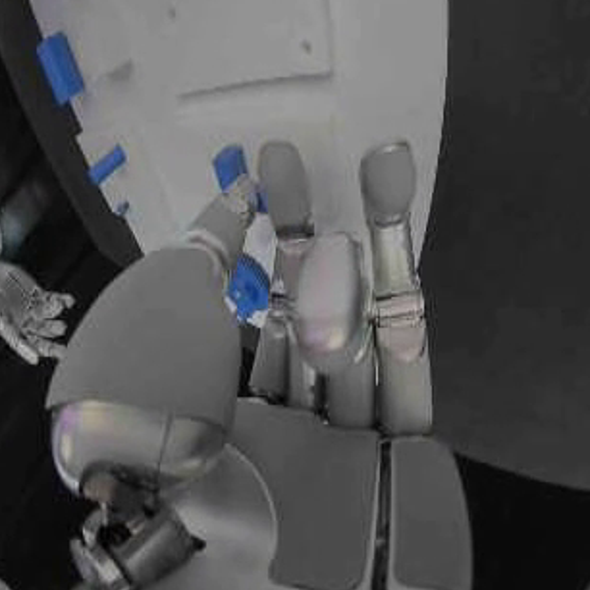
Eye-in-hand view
Estimate how far from the lens the point at x=311, y=145 is. Measure in inches.

5.0 inches

So how far away from us is the point at x=80, y=105 in this picture, in inches?

7.9 inches

How far is it from the point at x=332, y=33 over to the point at x=180, y=147, in inches?

5.4 inches

Tell me which of the point at x=180, y=147 and the point at x=390, y=130 is more distant from the lens.

the point at x=180, y=147

Has the point at x=332, y=33 got more than 1.9 inches of space between it and the camera?

yes

How much is the distance from the point at x=390, y=130 to the point at x=311, y=145, in inches?

1.6 inches

In terms of depth, which comes first from the camera: the point at x=153, y=4 or the point at x=120, y=157?

the point at x=153, y=4

Taking depth into account, what's the distance between the point at x=153, y=4 and the point at x=80, y=105, in inches?

7.9 inches

